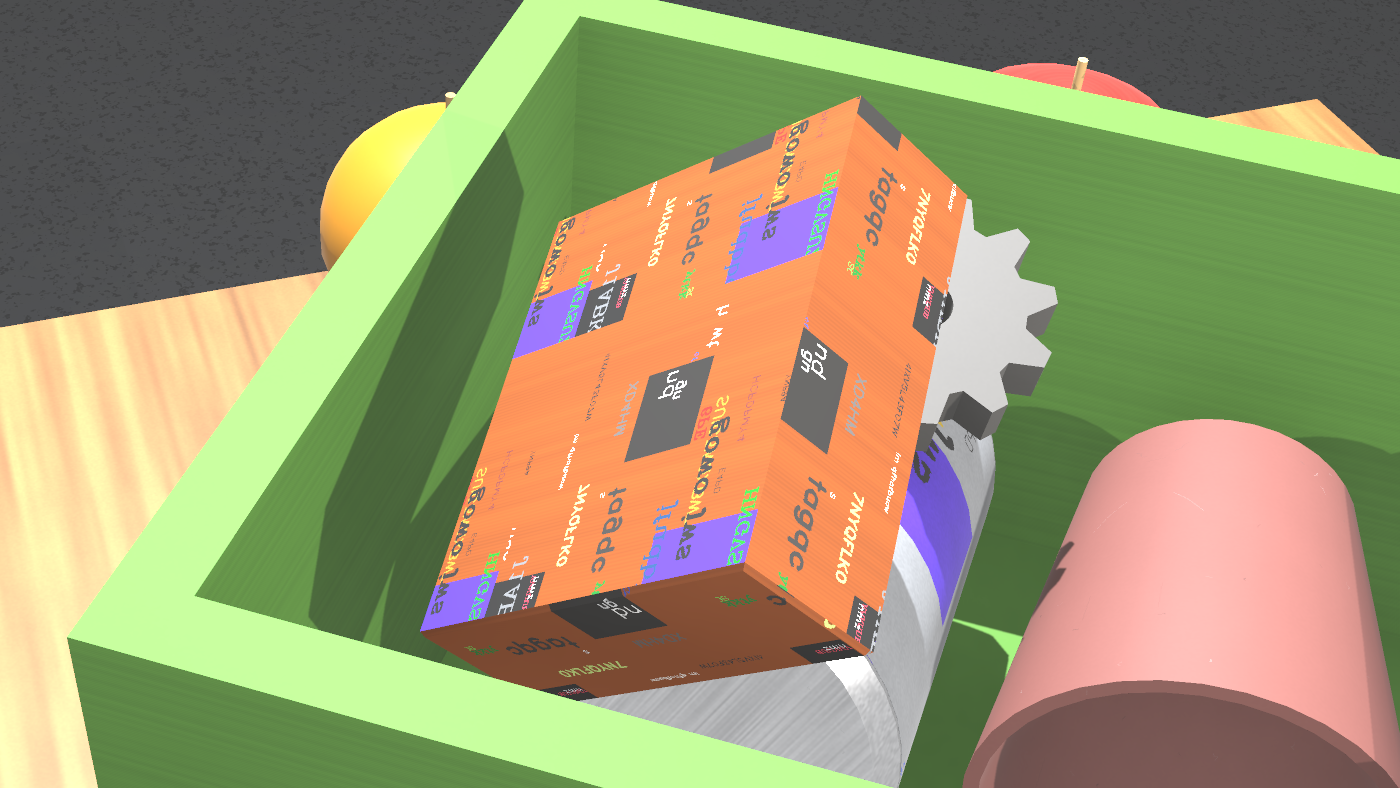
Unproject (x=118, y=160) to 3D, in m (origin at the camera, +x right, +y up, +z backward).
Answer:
(-0.609, 0.244, -2.007)

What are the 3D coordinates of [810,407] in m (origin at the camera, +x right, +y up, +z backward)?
(0.016, -0.002, -0.272)

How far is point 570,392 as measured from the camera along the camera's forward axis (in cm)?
31.0

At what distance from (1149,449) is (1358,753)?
87 millimetres

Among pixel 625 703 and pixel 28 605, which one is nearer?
pixel 625 703

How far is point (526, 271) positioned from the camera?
1.346ft

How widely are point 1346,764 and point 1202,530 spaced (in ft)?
0.192

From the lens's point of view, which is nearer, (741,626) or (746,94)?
(741,626)

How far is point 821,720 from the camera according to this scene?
12.84 inches

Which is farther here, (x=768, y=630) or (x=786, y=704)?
(x=786, y=704)

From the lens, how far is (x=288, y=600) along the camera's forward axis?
31.3 cm

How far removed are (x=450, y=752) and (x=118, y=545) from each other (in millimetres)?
209

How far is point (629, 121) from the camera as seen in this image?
41.6 cm

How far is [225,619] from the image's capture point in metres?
0.271

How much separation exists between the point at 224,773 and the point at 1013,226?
0.207 metres

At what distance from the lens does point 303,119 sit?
209.0cm

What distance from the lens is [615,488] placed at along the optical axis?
0.286 metres
